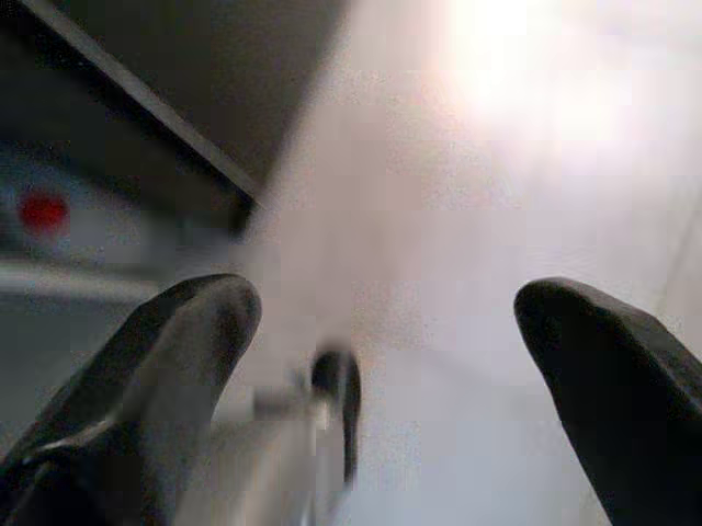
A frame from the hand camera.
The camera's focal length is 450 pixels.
What distance is the spot at pixel (433, 369) from the camera at? (in m)
=> 0.609 meters
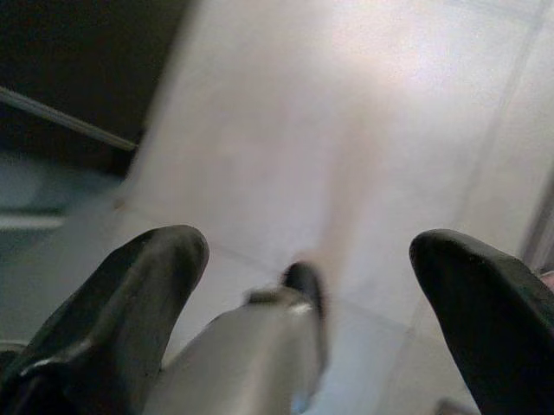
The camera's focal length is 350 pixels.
What distance is the spot at pixel (465, 217) from the camera at? (in m)
=> 0.566 meters
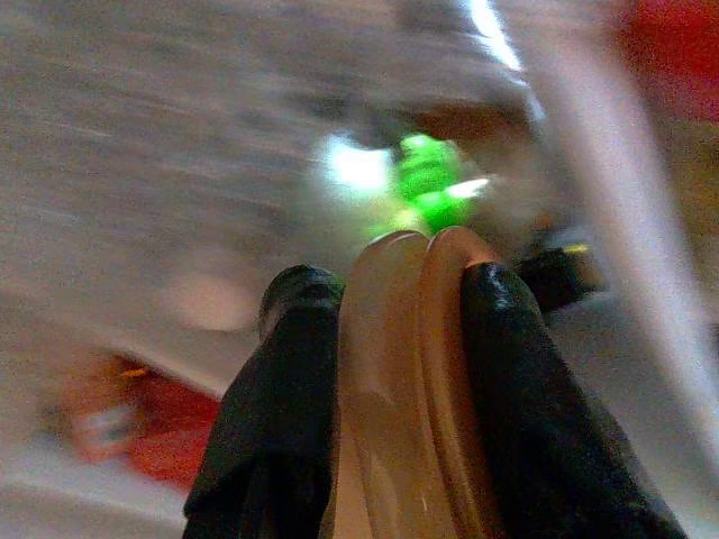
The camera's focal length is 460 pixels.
What distance is the spot at pixel (474, 240) from the camera at? (in m)
=> 0.101 meters
